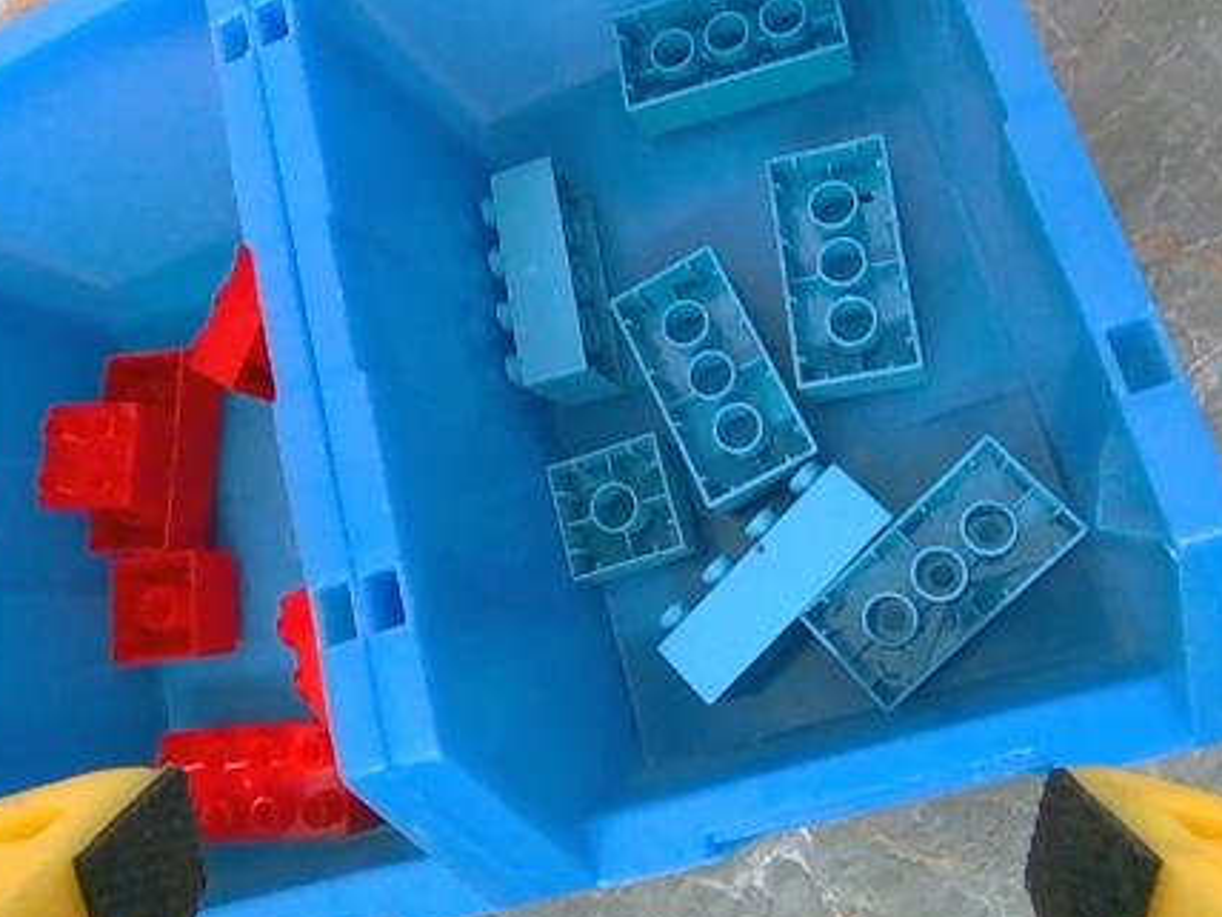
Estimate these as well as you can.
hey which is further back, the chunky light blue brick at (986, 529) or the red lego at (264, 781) red lego
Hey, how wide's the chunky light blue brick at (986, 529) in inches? 1.2
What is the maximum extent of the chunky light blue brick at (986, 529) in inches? 2.5
